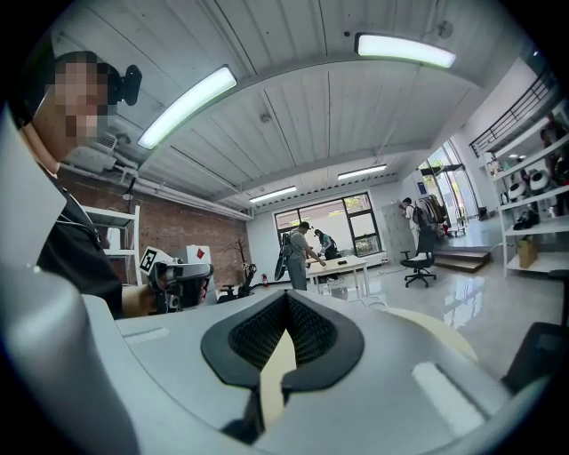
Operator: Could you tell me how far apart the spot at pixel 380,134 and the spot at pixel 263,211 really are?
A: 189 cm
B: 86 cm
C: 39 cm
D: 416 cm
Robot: D
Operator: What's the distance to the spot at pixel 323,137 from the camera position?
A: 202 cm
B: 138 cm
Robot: A
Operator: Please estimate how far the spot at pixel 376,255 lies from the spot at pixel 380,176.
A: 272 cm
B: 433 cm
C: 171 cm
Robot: A
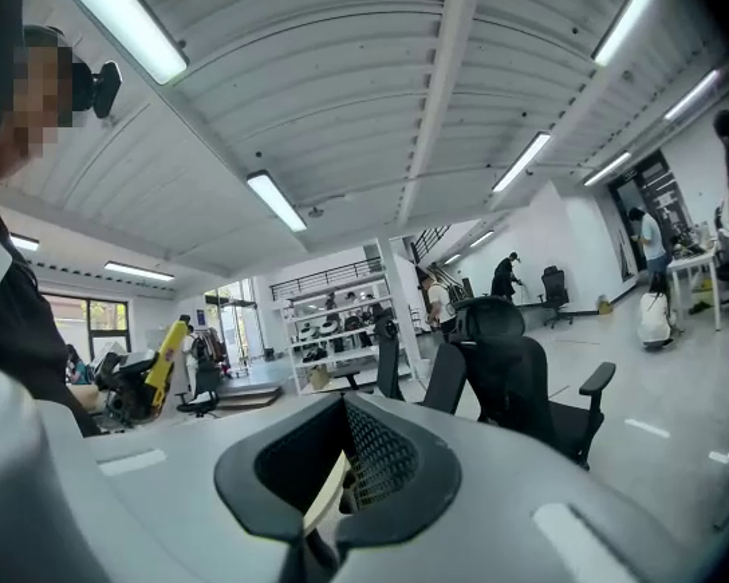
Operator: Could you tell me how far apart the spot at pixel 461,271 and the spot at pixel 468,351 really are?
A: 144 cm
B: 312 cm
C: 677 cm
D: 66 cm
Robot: C
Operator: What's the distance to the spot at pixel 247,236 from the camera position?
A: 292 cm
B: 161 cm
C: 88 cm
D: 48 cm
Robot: A
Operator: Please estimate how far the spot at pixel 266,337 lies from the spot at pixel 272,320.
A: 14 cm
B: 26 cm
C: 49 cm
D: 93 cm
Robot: C
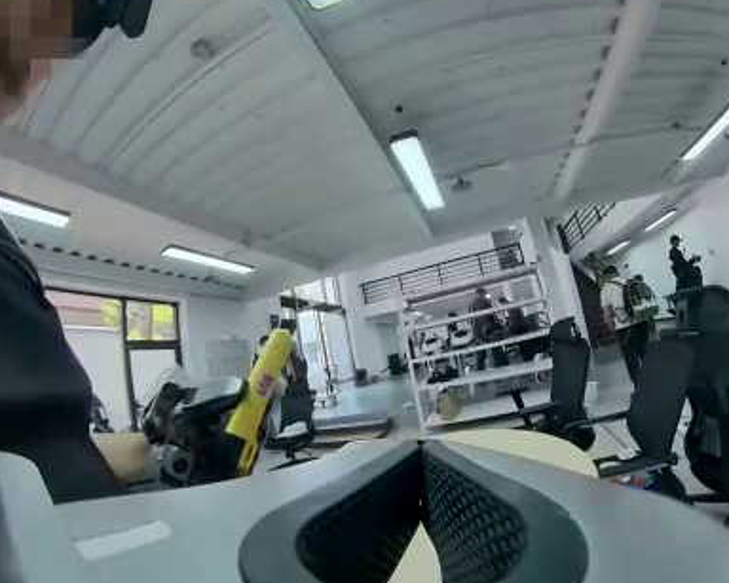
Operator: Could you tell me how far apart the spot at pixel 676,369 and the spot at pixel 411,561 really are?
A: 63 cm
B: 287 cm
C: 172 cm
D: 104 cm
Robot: D
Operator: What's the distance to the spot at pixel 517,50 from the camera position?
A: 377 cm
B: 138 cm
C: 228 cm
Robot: B
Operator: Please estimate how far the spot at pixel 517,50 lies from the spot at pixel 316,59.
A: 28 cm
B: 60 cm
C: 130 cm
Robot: C
